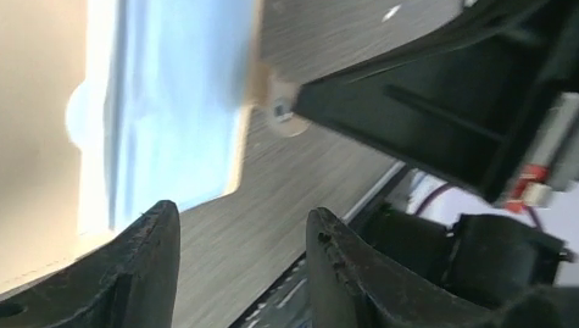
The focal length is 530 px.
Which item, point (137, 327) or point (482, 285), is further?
point (482, 285)

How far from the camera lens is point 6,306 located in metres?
0.073

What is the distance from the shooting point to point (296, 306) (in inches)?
15.20

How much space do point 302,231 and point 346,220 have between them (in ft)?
0.282

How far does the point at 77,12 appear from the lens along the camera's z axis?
14.8cm

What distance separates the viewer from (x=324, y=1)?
29.2cm

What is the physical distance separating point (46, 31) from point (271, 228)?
0.658 ft

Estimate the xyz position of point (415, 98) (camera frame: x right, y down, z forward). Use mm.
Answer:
(47, -25, 203)

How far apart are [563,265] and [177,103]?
0.337 metres

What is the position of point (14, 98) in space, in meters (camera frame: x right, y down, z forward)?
(-0.076, -0.018, 0.139)

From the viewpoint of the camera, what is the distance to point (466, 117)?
206 millimetres

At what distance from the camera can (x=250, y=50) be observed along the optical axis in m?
0.235

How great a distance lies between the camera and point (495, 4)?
0.208 meters

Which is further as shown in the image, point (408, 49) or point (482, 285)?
point (482, 285)

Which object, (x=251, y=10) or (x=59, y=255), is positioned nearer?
(x=59, y=255)

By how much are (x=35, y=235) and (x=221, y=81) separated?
0.323 feet

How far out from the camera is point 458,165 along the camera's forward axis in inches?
8.25

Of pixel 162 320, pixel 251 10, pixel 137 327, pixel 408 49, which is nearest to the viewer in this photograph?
pixel 137 327

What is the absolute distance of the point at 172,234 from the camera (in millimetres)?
130

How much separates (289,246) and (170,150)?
0.163 metres

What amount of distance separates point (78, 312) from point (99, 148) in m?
0.111

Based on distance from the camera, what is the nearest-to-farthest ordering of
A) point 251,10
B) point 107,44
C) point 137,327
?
point 137,327 → point 107,44 → point 251,10

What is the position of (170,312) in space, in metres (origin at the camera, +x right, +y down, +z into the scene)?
(-0.029, 0.036, 0.126)
